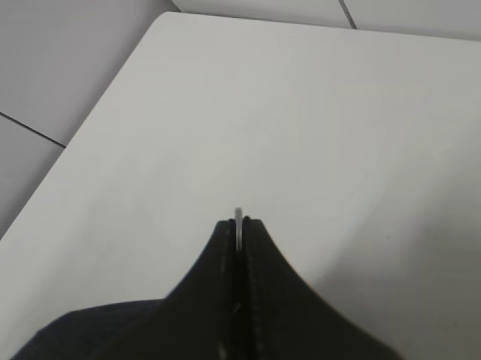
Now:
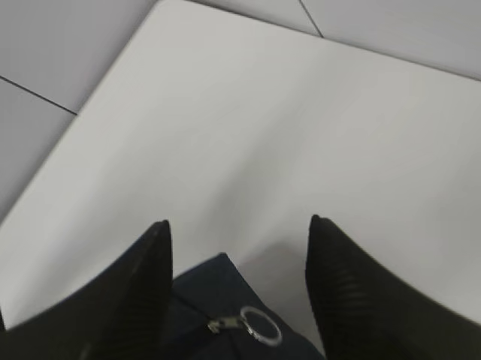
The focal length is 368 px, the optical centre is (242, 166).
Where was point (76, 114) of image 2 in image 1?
[64, 147]
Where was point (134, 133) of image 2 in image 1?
[130, 163]
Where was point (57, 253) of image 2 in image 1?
[30, 311]
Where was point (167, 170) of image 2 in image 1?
[168, 204]
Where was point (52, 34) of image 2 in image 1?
[41, 57]
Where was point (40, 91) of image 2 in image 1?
[25, 121]
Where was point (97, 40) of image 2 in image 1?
[92, 64]
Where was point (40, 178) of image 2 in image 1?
[20, 222]
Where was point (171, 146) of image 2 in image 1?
[173, 175]
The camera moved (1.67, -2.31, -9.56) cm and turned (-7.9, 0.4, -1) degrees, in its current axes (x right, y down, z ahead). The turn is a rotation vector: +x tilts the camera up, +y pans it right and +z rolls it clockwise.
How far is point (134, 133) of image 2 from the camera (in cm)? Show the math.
Match in image 1: (130, 163)
Lens distortion: small
With the camera's turn undone = (130, 163) rotated by (7.9, -0.4, 1) degrees = (126, 110)
Shift in y = 110 - 133 = -23 px
Pixels from centre = 110 - 166 = -56 px
Depth = (focal length × move down - pixels from centre × move ahead) / shift = (368 × (-2.31) - (-56) × (-9.56)) / (-23) = (-850.08 - 535.36) / (-23) = -1385.44 / (-23) = 60.2 cm
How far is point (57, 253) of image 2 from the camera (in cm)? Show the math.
Match in image 1: (30, 311)
Lens distortion: small
With the camera's turn undone = (30, 311) rotated by (7.9, -0.4, 1) degrees = (34, 252)
Shift in x = 34 - 57 = -23 px
Pixels from centre = 34 - 242 = -208 px
Depth = (focal length × move right - pixels from centre × move ahead) / shift = (368 × 1.67 - (-208) × (-9.56)) / (-23) = (614.56 - 1988.48) / (-23) = -1373.92 / (-23) = 59.7 cm
